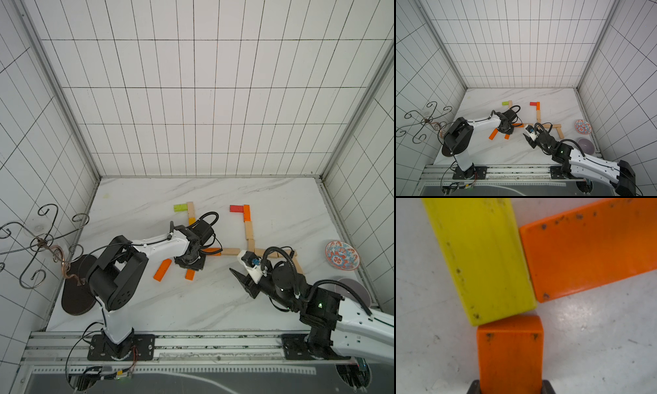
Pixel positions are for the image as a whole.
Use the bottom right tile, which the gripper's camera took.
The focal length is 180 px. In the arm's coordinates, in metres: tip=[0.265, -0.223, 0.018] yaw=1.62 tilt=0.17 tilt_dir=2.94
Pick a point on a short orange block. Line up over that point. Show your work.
Short orange block: at (511, 361)
Where the gripper would land: (508, 388)
Error right in the image ≈ 0.001 m
Error up in the image ≈ 0.024 m
Image right, in the arm's axes = (cos(yaw), sin(yaw)) = (cos(1.62), sin(1.62)) = (-0.049, 0.999)
Image up, in the arm's axes = (-sin(yaw), cos(yaw)) = (-0.999, -0.049)
Move = error right × image right + error up × image up = 0.001 × (-0.049, 0.999) + 0.024 × (-0.999, -0.049) = (-0.024, 0.000) m
New position = tip + move = (0.265, -0.223) + (-0.024, 0.000) = (0.241, -0.223) m
Distance to move = √((-0.024)² + 0.000²) = 0.024 m
Lined up before the move (within 0.02 m)? 0.024 ≥ 0.02, so no
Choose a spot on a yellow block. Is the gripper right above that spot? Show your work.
Yellow block: at (473, 229)
Where the gripper would land: (508, 388)
Error right in the image ≈ -0.011 m
Error up in the image ≈ 0.076 m
Image right, in the arm's axes = (cos(yaw), sin(yaw)) = (cos(1.62), sin(1.62)) = (-0.049, 0.999)
Image up, in the arm's axes = (-sin(yaw), cos(yaw)) = (-0.999, -0.049)
Move = error right × image right + error up × image up = -0.011 × (-0.049, 0.999) + 0.076 × (-0.999, -0.049) = (-0.075, -0.015) m
New position = tip + move = (0.265, -0.223) + (-0.075, -0.015) = (0.190, -0.238) m
Distance to move = √((-0.075)² + (-0.015)²) = 0.076 m
Lined up (within 0.02 m)? 0.076 ≥ 0.02, so no
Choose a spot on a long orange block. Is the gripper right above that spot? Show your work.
Long orange block: at (633, 234)
Where the gripper would land: (508, 388)
Error right in the image ≈ 0.044 m
Error up in the image ≈ 0.073 m
Image right, in the arm's axes = (cos(yaw), sin(yaw)) = (cos(1.62), sin(1.62)) = (-0.049, 0.999)
Image up, in the arm's axes = (-sin(yaw), cos(yaw)) = (-0.999, -0.049)
Move = error right × image right + error up × image up = 0.044 × (-0.049, 0.999) + 0.073 × (-0.999, -0.049) = (-0.075, 0.040) m
New position = tip + move = (0.265, -0.223) + (-0.075, 0.040) = (0.190, -0.183) m
Distance to move = √((-0.075)² + 0.040²) = 0.085 m
Lined up (within 0.02 m)? 0.085 ≥ 0.02, so no
